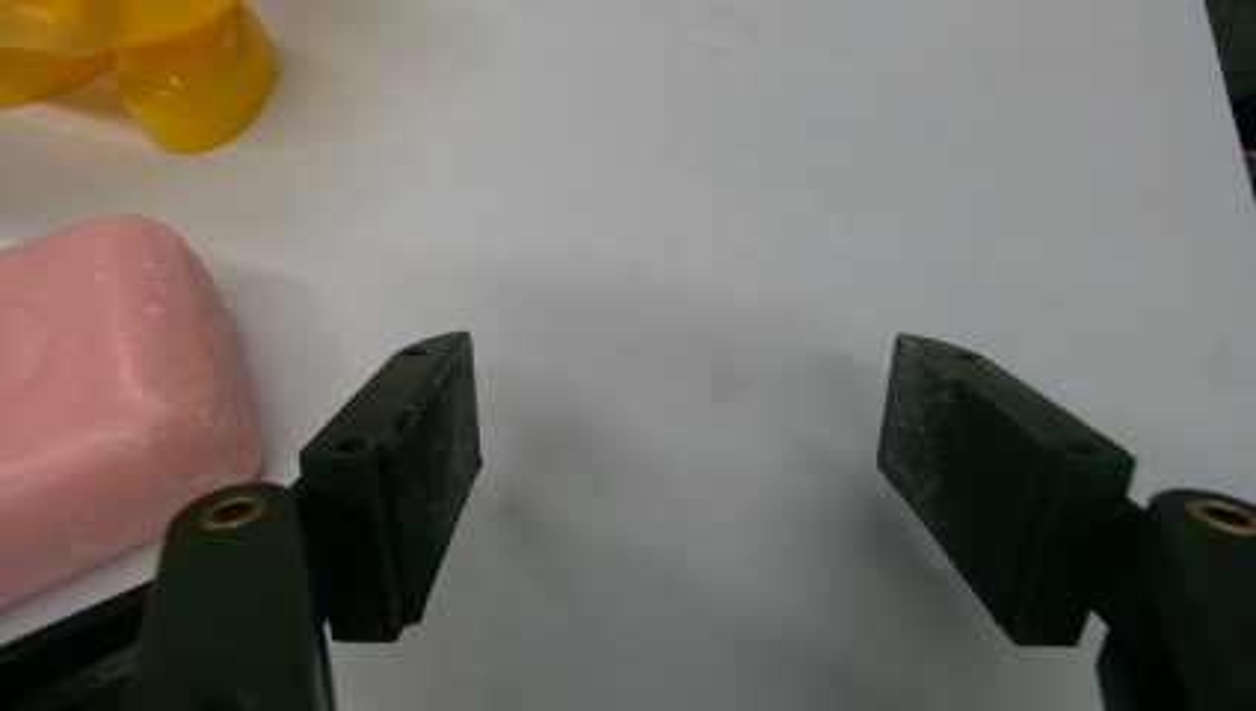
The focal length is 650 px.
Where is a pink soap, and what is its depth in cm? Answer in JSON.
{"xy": [105, 392], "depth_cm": 9.2}
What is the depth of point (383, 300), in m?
0.133
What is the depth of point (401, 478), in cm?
7.0
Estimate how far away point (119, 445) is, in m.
0.090
